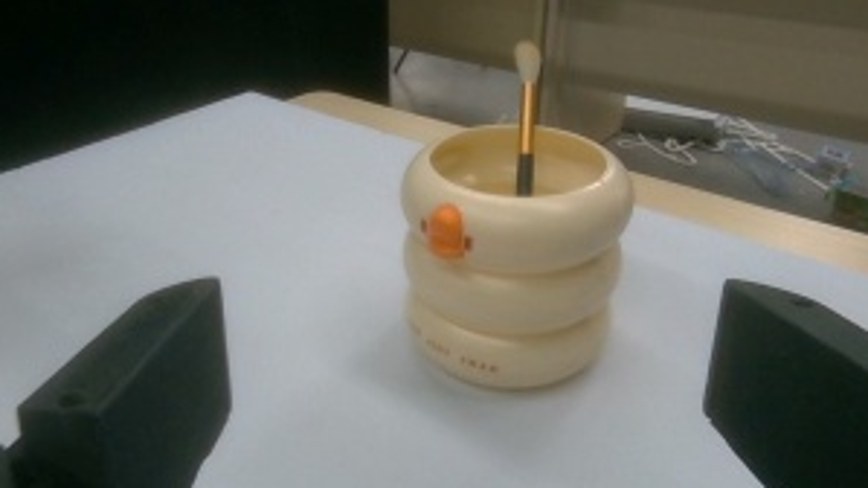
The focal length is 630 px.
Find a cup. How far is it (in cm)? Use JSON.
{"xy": [515, 259], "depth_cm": 25.2}
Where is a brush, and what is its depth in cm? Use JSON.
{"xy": [526, 53], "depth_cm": 30.3}
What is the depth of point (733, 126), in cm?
224.3
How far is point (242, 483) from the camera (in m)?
0.260
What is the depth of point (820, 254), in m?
0.427
